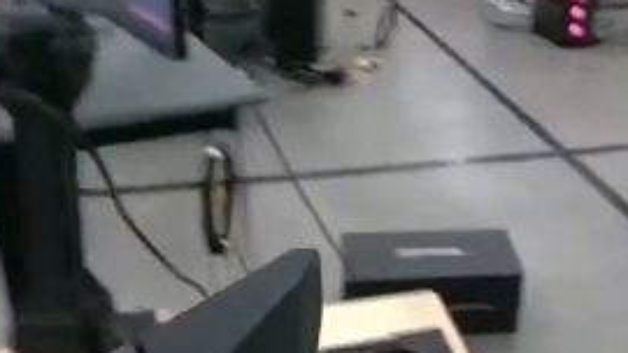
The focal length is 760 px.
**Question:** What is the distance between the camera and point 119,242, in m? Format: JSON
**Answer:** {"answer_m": 2.919}

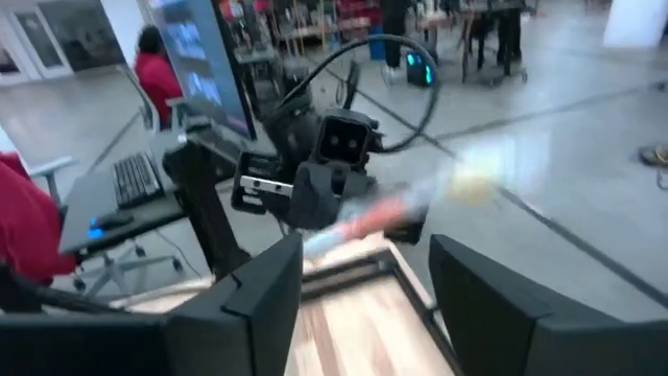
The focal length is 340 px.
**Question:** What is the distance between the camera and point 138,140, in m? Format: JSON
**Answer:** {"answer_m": 4.000}

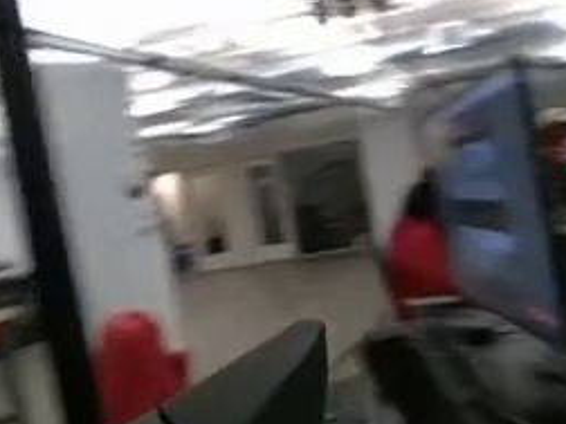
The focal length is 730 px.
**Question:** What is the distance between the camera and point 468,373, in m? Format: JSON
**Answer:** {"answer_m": 0.610}

